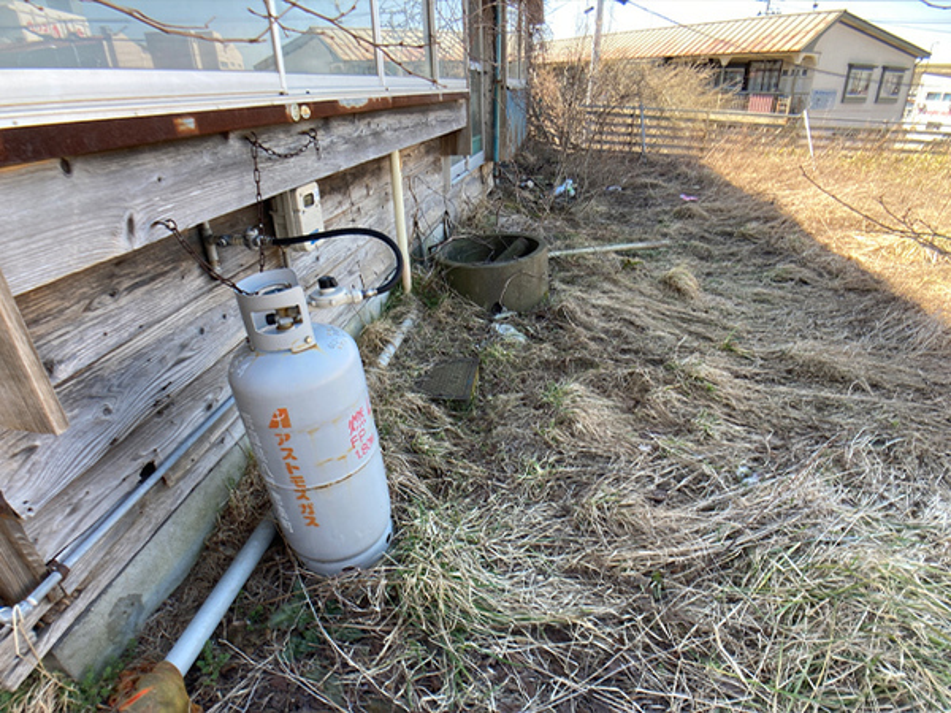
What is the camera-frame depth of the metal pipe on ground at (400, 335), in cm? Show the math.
Edges: (417, 310), (379, 366)
Actual size across the view ≈ 41.8 cm
Apparent size = √((417 - 379)² + (366 - 310)²) = 68 px
Focal length ≈ 520 px
Distance from the camera = focal length · actual size / apparent size = 520 · 41.8 / 68 = 319.6 cm
